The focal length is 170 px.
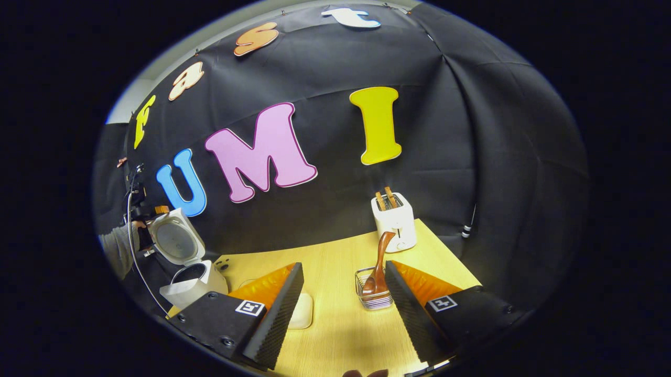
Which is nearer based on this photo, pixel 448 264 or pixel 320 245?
pixel 448 264

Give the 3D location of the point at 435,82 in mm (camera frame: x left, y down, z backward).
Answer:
(-373, -478, -411)

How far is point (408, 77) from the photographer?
1.374ft

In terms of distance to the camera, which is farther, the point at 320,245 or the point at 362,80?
the point at 320,245

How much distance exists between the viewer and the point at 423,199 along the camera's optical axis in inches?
24.92

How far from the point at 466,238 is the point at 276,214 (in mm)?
872

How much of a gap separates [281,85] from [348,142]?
0.32 metres

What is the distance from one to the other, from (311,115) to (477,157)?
2.147 feet

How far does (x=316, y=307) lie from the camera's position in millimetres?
367

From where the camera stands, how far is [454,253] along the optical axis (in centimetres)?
61.2

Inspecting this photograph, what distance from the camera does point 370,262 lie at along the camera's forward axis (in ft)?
1.67

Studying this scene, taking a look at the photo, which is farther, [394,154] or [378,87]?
[394,154]

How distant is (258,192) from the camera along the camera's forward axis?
0.56 m

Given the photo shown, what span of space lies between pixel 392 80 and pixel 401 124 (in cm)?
18.6

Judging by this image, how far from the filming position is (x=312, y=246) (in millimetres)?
722

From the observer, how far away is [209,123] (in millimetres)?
428

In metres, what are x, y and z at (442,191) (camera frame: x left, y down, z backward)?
(-0.431, -0.014, -0.591)

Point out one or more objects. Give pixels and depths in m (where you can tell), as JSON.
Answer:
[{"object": "chopstick holder", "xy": [373, 296], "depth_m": 0.293}, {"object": "pale wooden table", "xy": [335, 272], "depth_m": 0.507}, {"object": "sleeve", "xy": [117, 248]}]
